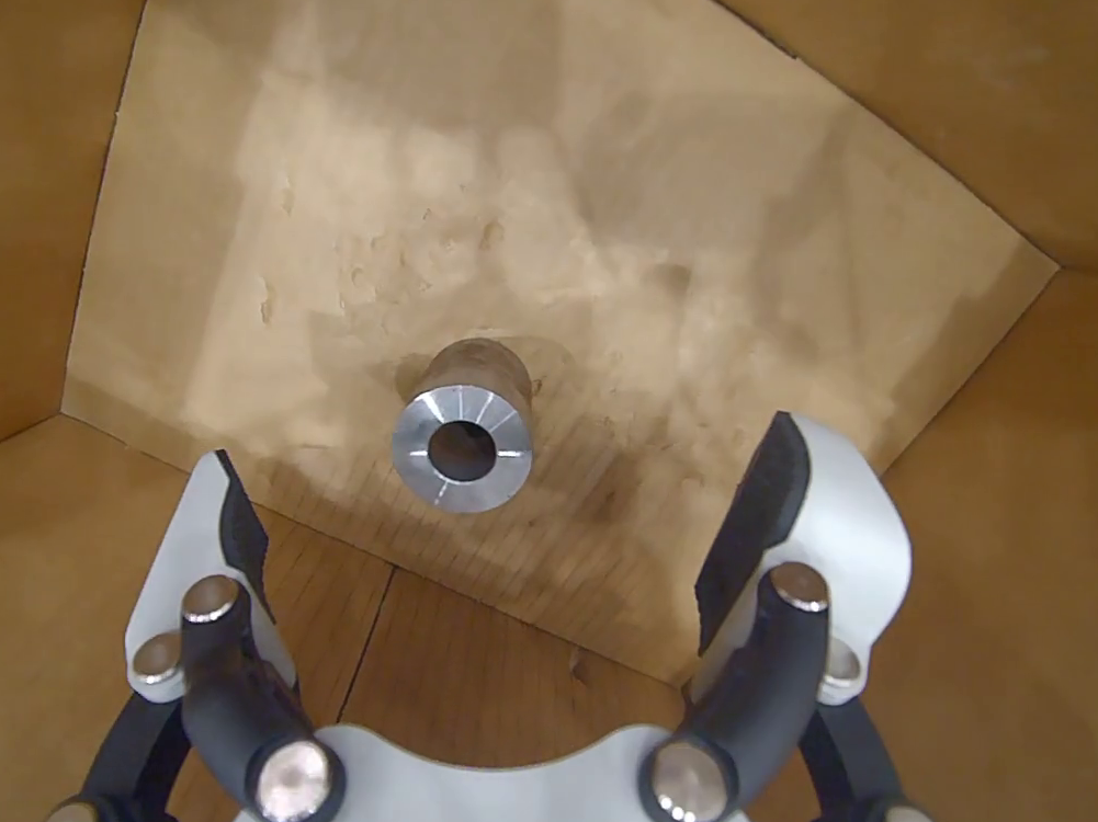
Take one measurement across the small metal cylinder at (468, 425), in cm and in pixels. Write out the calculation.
True size ≈ 3.5 cm
Edge pixels: (397, 425), (531, 425)
Size in the image = 531 − 397 = 134 px
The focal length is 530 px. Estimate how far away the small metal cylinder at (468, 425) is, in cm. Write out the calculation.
Depth = focal length × true size / size in the image = 530 × 3.5 / 134 = 13.8 cm
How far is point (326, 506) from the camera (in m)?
0.210
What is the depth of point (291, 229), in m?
0.172
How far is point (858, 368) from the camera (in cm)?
18.5
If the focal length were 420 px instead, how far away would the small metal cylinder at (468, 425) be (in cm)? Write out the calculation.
Depth = focal length × true size / size in the image = 420 × 3.5 / 134 = 11.0 cm
